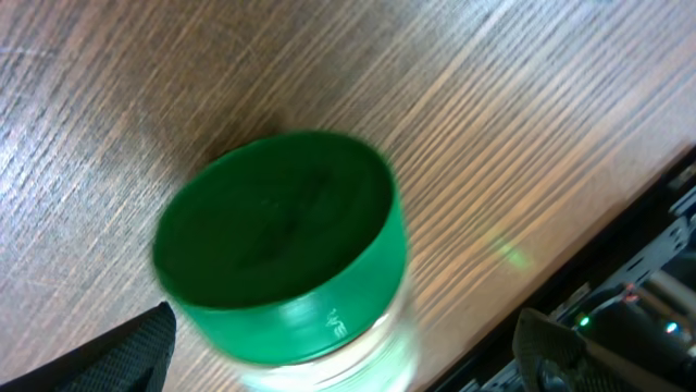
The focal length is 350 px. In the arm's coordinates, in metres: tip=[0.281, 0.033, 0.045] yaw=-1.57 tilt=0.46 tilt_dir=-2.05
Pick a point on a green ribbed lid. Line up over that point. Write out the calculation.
Green ribbed lid: at (278, 255)
Going straight down, the gripper lands at: (285, 202)
Error right in the picture ≈ -0.013 m
Error up in the picture ≈ 0.023 m (as if seen from straight overhead; perspective puts the point's pixel below the landing spot)
Picture right, in the arm's axes = (cos(yaw), sin(yaw)) = (cos(-1.57), sin(-1.57)) = (0.001, -1.000)
Picture up, in the arm's axes = (-sin(yaw), cos(yaw)) = (1.000, 0.001)
Move = error right * picture right + error up * picture up = -0.013 * (0.001, -1.000) + 0.023 * (1.000, 0.001) = (0.023, 0.013) m
Target = tip + move = (0.281, 0.033) + (0.023, 0.013) = (0.304, 0.046) m
Distance to move = sqrt(0.023^2 + 0.013^2) = 0.026 m
Lined up before the move (within 0.02 m)? 0.026 >= 0.02, so no
